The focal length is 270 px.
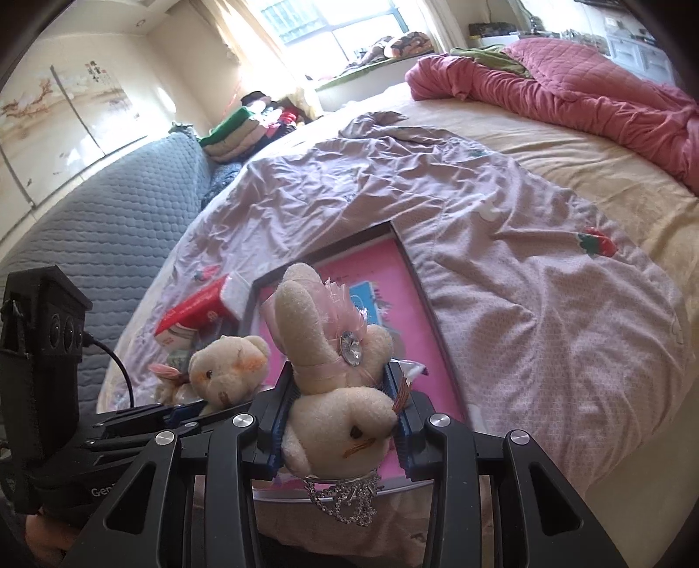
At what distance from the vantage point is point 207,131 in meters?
2.077

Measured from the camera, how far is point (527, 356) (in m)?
0.184

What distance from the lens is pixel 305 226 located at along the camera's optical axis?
19.94 inches

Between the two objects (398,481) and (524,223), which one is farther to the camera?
(524,223)

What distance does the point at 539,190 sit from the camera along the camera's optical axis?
27.3cm

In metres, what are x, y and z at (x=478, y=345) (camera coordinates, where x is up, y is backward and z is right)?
(-0.040, -0.211, 0.116)

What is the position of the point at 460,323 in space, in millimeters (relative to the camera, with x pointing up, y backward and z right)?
(-22, -230, 106)

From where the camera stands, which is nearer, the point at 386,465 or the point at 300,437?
the point at 300,437

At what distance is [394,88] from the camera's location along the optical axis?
1370 millimetres

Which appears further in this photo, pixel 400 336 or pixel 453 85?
pixel 453 85

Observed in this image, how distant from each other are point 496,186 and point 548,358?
0.851ft

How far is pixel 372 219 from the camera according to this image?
0.420m

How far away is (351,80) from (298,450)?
309.0 cm

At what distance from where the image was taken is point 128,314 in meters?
0.719

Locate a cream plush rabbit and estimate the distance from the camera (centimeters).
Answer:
[331, 385], 9.4 centimeters

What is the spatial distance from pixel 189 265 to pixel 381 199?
57.8cm

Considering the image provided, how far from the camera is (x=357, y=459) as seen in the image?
81 millimetres

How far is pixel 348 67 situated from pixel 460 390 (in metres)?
3.462
